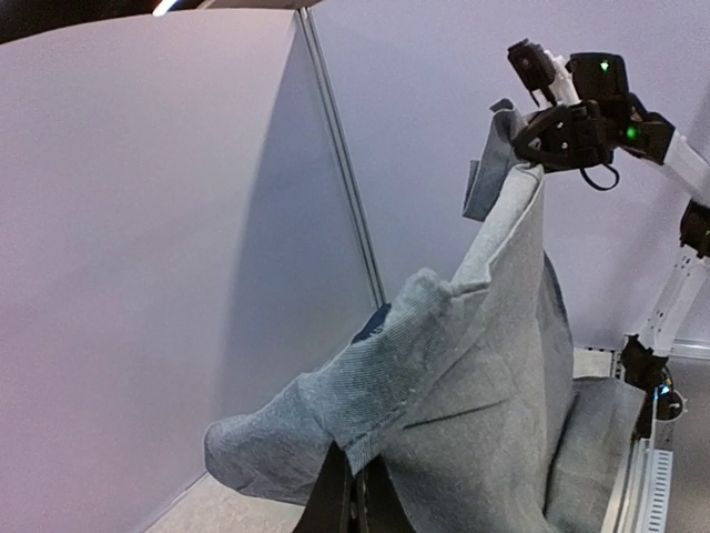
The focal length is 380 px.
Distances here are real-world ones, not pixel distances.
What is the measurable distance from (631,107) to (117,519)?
3.652 feet

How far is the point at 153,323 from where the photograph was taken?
64.9 centimetres

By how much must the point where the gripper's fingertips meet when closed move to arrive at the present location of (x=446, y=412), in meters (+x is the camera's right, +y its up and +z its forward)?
(0.029, 0.005, 0.017)

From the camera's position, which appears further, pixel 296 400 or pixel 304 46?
pixel 304 46

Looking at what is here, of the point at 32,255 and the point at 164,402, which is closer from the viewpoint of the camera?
the point at 32,255

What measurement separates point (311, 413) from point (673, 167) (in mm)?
544

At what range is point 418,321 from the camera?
96 millimetres

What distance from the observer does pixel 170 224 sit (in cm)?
67.0

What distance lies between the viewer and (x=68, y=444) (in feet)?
1.626

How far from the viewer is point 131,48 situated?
0.556 meters

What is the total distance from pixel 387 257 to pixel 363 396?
1028 millimetres

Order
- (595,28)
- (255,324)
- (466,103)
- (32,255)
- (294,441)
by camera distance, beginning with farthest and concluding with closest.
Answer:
(255,324), (466,103), (595,28), (32,255), (294,441)

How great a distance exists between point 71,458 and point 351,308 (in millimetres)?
832

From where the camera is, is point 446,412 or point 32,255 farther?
point 32,255

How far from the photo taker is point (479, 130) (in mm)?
770

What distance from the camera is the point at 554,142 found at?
1.079 ft

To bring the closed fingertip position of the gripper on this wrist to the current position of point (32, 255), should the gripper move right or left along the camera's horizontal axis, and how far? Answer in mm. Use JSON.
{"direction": "left", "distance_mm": 523}

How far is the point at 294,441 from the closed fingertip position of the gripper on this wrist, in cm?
1.7

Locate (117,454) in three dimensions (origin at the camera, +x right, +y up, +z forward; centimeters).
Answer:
(-45.9, -37.8, 57.1)

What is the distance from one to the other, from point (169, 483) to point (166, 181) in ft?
2.083

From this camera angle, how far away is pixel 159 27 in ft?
1.937

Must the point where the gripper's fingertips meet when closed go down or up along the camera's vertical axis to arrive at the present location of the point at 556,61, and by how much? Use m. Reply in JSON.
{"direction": "up", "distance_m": 0.263}

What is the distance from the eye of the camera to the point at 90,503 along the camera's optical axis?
0.510 m

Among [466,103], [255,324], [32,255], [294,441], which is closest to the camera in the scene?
[294,441]

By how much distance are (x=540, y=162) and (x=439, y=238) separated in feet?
2.146

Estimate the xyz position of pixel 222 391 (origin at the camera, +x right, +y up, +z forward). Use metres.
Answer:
(-0.289, -0.290, 0.773)

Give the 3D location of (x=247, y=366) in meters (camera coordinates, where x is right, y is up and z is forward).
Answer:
(-0.241, -0.245, 0.826)
